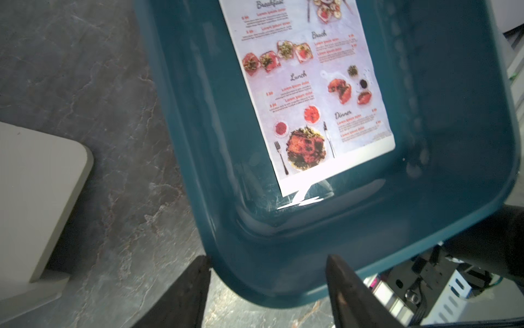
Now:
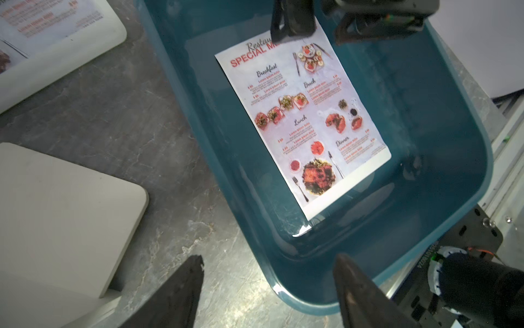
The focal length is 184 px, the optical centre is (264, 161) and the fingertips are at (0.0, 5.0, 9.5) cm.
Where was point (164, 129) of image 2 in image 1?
[104, 68]
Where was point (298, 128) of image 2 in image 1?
[294, 85]
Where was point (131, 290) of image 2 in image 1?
[84, 271]
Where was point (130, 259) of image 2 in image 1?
[78, 234]
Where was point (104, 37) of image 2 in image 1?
out of view
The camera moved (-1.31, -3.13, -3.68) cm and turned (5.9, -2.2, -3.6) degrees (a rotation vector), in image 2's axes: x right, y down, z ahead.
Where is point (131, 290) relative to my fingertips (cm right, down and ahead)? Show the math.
Same point in image 1: (84, 271)
Lens distortion: small
With the camera's turn undone = (84, 271) rotated by (-5.9, 2.2, 3.6) degrees = (79, 282)
Parallax in x = 79 - 131 = -52 px
Pixels from centre = 79 - 264 = -185 px
Depth = (focal length * move right - pixels from centre * move ahead) / parallax = (184 * (-1.31) - (-185) * (-3.68)) / (-52) = (-241.04 - 680.8) / (-52) = -921.84 / (-52) = 17.7 cm
Right of the camera ~ -12.8 cm
Down from the camera ~ 11.7 cm
Offset = (right, down, depth) - fingertips = (-12.8, 11.7, 17.7) - (0.0, 5.0, 9.5) = (-12.8, 6.7, 8.2) cm
If I closed now, would that point be between the fingertips? no
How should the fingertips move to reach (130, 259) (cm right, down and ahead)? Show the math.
Same point in image 1: (78, 234)
Lens distortion: small
With the camera's turn undone = (78, 234) rotated by (-5.9, 2.2, 3.6) degrees = (79, 242)
Parallax in x = 79 - 130 = -51 px
Pixels from centre = 79 - 264 = -185 px
Depth = (focal length * move right - pixels from centre * move ahead) / parallax = (184 * (-1.31) - (-185) * (-3.68)) / (-51) = (-241.04 - 680.8) / (-51) = -921.84 / (-51) = 18.1 cm
Right of the camera ~ -13.2 cm
Down from the camera ~ 9.0 cm
Offset = (right, down, depth) - fingertips = (-13.2, 9.0, 18.1) - (0.0, 5.0, 9.5) = (-13.2, 4.0, 8.6) cm
If I closed now, would that point be between the fingertips? no
